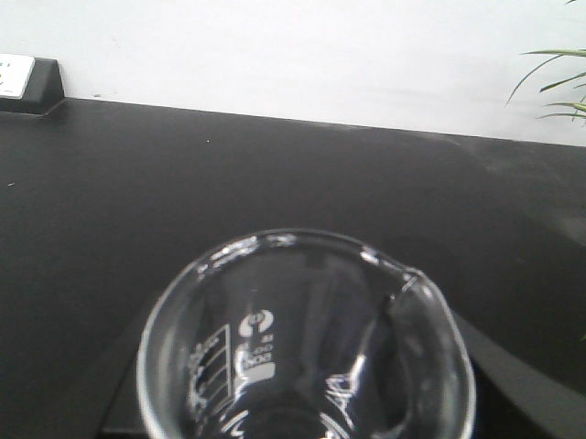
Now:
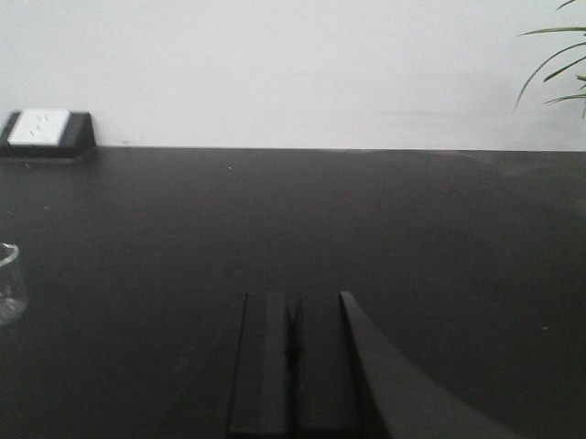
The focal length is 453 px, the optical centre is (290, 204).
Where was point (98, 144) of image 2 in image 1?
[66, 95]
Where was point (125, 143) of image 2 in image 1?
[96, 96]
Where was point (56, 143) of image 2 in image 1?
[20, 95]
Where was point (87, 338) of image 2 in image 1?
[54, 361]
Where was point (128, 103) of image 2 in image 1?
[100, 55]
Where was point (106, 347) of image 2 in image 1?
[74, 373]
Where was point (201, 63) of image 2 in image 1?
[183, 18]
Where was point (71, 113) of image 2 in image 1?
[37, 61]
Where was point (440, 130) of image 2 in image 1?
[429, 112]
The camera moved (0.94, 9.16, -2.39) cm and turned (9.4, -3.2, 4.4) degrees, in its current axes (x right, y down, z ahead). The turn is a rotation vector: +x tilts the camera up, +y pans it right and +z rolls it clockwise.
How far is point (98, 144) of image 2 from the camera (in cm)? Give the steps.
Match in image 1: (66, 95)
Lens distortion: small
Corrected for the turn = (66, 95) rotated by (-9.4, 3.2, -4.4) degrees = (97, 189)
Shift in y = 189 - 144 = 45 px
Pixels from centre = 189 - 204 = -15 px
Depth = (focal length * move down - pixels from centre * move ahead) / shift = (453 * 9.16 - (-15) * (-2.39)) / 45 = (4149.48 - 35.85) / 45 = 4113.63 / 45 = 91.4 cm
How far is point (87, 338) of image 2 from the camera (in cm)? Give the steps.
Match in image 1: (54, 361)
Lens distortion: small
Corrected for the turn = (54, 361) rotated by (-9.4, 3.2, -4.4) degrees = (85, 462)
Shift in y = 462 - 338 = 124 px
Pixels from centre = 462 - 204 = 258 px
Depth = (focal length * move down - pixels from centre * move ahead) / shift = (453 * 9.16 - 258 * (-2.39)) / 124 = (4149.48 - (-616.62)) / 124 = 4766.1 / 124 = 38.4 cm
